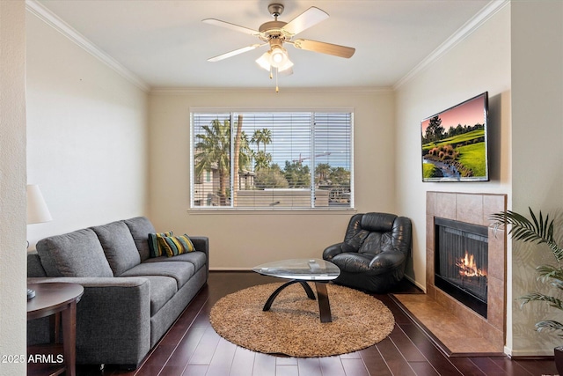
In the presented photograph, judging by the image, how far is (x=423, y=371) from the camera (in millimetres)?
2270

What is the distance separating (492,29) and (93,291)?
12.1ft

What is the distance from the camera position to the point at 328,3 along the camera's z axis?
8.38 ft

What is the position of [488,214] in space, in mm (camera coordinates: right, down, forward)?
(1712, 218, 2633)

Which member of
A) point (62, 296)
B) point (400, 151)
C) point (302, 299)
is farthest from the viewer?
point (400, 151)

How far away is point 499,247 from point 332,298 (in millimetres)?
1765

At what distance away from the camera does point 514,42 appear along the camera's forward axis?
240cm

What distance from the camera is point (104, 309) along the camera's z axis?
2227mm

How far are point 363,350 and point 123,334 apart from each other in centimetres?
181

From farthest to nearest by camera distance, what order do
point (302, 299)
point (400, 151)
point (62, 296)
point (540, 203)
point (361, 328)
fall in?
point (400, 151) > point (302, 299) > point (361, 328) > point (540, 203) > point (62, 296)

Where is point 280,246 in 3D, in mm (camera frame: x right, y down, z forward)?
(-20, 884, 4852)

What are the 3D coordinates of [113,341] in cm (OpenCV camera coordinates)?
(-118, 107, 223)

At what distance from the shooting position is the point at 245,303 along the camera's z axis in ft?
11.5

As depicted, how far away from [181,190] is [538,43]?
14.5ft

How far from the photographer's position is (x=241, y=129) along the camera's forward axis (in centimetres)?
494

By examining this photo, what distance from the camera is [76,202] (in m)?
3.12

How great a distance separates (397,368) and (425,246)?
1.89m

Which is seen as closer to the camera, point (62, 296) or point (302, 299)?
point (62, 296)

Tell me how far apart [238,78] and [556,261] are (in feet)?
12.8

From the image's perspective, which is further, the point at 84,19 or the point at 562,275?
the point at 84,19

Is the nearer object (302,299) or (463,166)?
(463,166)

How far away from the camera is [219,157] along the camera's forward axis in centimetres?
494

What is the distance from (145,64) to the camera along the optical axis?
3854mm
